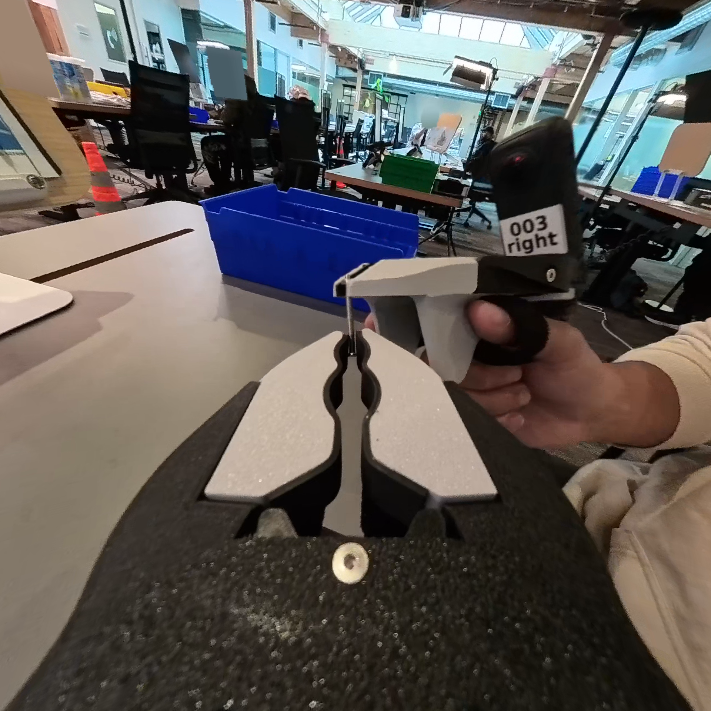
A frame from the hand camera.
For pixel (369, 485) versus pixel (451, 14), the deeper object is pixel (451, 14).
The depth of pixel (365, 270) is 12.8cm.
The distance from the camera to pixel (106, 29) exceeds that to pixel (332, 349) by 471.6cm.
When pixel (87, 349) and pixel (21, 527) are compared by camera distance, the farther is pixel (87, 349).
